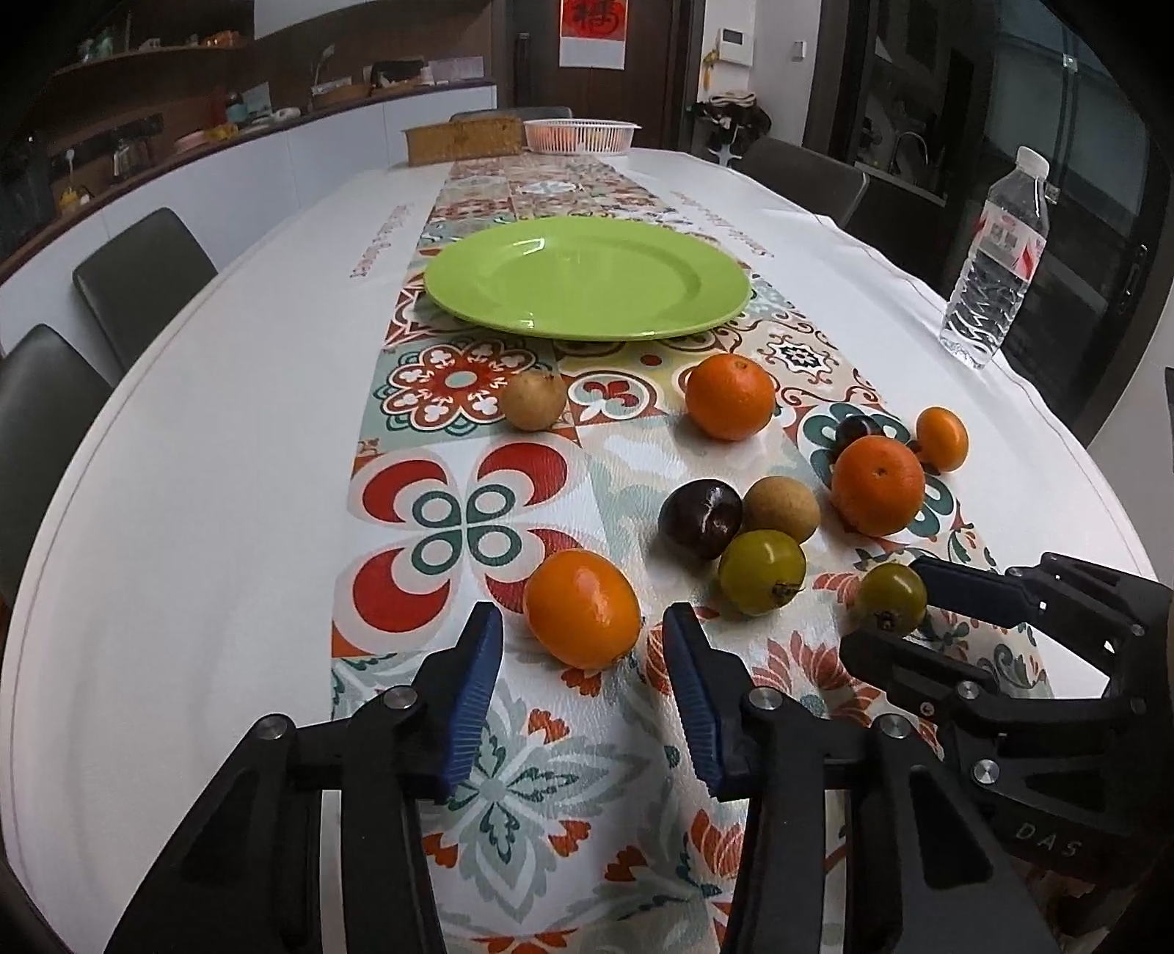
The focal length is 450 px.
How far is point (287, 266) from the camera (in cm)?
36.0
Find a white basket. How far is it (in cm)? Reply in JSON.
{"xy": [556, 137], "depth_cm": 74.0}
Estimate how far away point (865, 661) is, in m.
0.111
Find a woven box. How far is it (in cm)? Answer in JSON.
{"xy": [467, 137], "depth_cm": 71.4}
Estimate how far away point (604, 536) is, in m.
0.160
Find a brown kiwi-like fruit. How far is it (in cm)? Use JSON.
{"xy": [532, 402], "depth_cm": 17.6}
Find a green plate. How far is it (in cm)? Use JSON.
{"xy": [585, 279], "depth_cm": 28.4}
